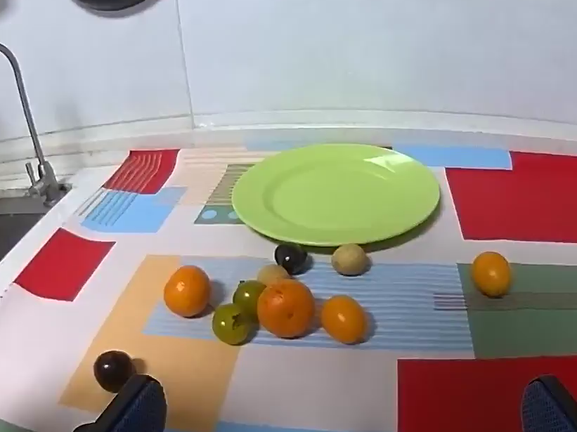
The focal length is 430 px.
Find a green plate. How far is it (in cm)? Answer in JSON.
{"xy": [331, 194], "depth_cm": 47.1}
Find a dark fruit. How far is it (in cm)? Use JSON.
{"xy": [112, 369], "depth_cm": 25.7}
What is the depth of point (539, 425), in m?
0.092
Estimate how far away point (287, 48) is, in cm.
49.7
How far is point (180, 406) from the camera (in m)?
0.259
